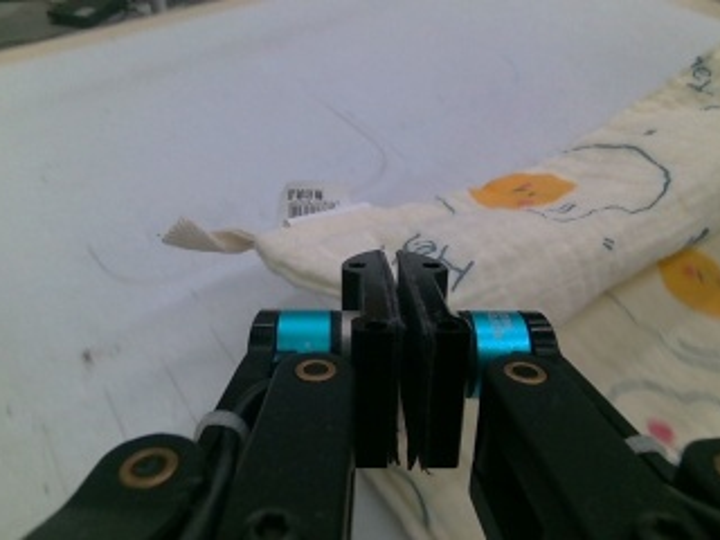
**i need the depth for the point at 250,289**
18.6 cm.

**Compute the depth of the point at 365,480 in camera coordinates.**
14.2 cm.

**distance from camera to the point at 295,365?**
7.0 cm.

